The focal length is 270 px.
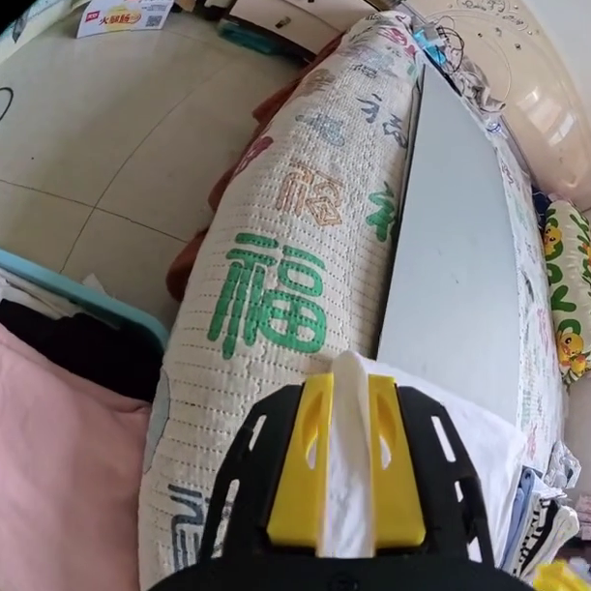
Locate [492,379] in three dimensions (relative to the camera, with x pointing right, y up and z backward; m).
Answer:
(0.460, -0.175, -0.502)

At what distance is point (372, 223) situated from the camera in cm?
42.6

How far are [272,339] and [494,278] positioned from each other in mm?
678

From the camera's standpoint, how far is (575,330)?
3.710ft

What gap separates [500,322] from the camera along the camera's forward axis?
59.6cm

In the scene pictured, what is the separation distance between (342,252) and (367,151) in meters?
0.257

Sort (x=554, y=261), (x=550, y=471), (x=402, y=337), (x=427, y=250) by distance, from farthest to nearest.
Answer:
(x=554, y=261) → (x=550, y=471) → (x=427, y=250) → (x=402, y=337)

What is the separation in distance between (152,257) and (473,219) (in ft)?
3.143

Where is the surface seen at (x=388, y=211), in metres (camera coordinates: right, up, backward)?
(0.154, 0.152, -0.455)

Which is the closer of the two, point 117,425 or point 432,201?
point 117,425

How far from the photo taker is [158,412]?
0.839 feet

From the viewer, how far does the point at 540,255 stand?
1.319 m

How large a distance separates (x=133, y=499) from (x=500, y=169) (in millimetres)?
1833

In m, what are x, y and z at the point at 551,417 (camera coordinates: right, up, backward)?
(1.398, -0.576, -0.936)

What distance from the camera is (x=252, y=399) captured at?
0.239 metres

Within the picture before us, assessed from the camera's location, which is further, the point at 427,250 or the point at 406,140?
the point at 406,140

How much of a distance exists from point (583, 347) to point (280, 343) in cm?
197.3

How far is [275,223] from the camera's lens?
1.122ft

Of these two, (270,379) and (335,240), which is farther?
(335,240)

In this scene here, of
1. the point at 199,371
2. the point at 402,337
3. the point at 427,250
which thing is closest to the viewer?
the point at 199,371

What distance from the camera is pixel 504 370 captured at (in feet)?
1.820

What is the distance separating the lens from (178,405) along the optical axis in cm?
24.3

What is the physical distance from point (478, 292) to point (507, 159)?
160.6cm
